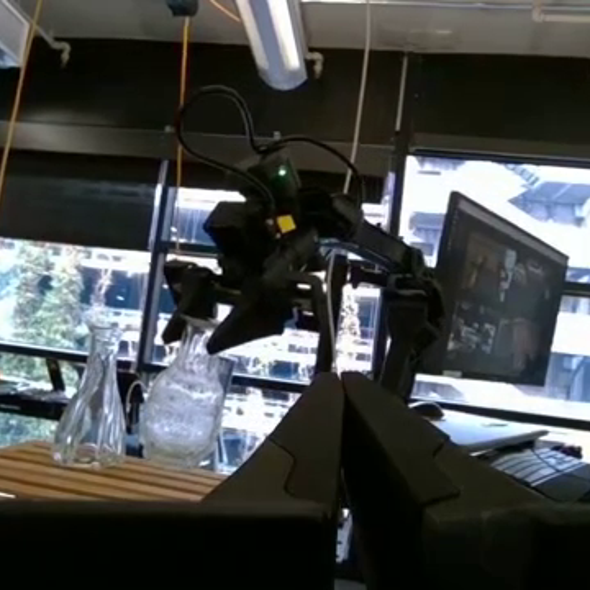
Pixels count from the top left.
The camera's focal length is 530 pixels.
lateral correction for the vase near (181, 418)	left
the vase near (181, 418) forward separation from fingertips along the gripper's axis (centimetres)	32
